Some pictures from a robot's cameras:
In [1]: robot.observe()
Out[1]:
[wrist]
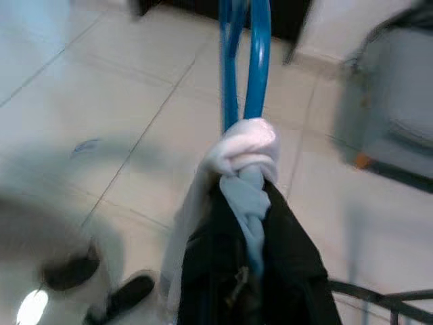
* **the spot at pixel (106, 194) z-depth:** 875 millimeters.
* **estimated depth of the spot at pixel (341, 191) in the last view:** 893 millimeters.
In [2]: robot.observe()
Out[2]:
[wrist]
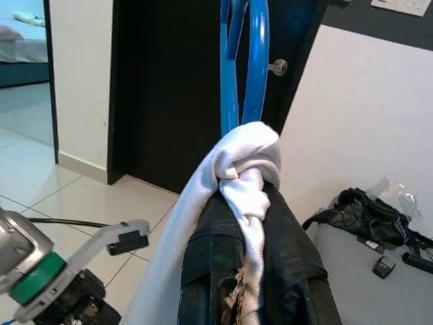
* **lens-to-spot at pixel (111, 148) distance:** 1406 millimeters.
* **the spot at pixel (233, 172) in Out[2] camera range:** 77 millimeters.
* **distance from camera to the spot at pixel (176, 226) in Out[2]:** 85 millimeters.
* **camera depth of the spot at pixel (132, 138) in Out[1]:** 980 millimeters.
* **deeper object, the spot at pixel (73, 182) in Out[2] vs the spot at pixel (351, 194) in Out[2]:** The spot at pixel (73, 182) in Out[2].
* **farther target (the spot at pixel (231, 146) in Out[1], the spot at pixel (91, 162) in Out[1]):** The spot at pixel (91, 162) in Out[1].
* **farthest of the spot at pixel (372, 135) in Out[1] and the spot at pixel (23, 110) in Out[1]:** The spot at pixel (23, 110) in Out[1].
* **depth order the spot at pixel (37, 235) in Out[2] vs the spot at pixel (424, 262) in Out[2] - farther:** The spot at pixel (424, 262) in Out[2].
